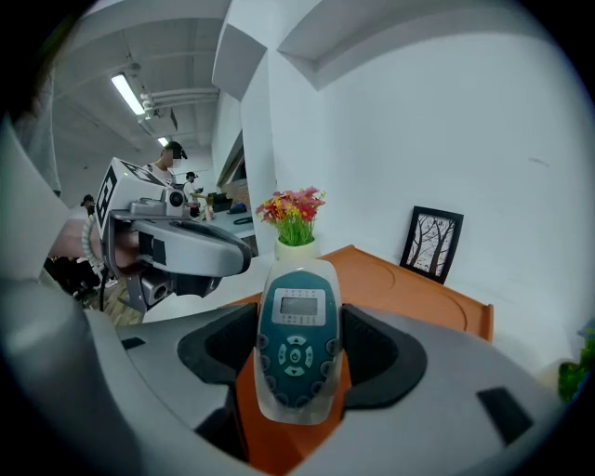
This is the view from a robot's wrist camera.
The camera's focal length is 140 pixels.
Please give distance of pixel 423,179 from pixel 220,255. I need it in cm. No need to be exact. Roughly 39 centimetres.
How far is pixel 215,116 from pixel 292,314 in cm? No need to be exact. Roughly 364 centimetres.
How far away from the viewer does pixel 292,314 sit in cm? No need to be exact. Roughly 8 centimetres.
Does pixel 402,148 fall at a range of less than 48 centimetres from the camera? Yes.
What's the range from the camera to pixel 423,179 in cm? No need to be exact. Roughly 24 centimetres.
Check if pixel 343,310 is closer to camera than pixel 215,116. Yes.
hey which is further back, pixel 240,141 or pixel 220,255 Pixel 240,141.
